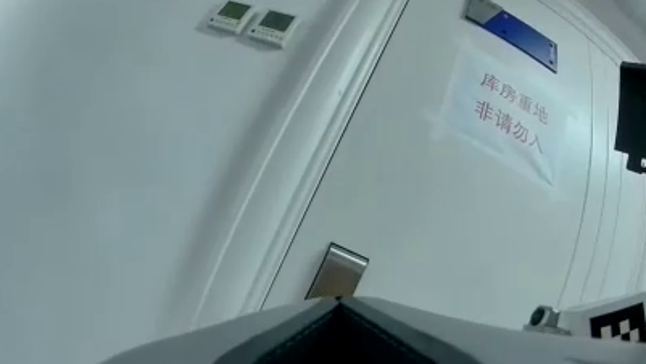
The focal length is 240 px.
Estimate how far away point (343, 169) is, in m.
0.424
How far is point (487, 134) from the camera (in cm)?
43.5
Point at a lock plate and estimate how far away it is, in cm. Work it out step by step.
Location: (335, 269)
Opposite edges: (317, 269), (357, 287)
Span in the image = sqrt((357 - 317)^2 + (287 - 269)^2) = 44 px
Real span ≈ 7.4 cm
Depth = focal length * real span / span in the image = 240 * 7.4 / 44 = 40.4 cm
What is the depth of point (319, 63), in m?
0.428
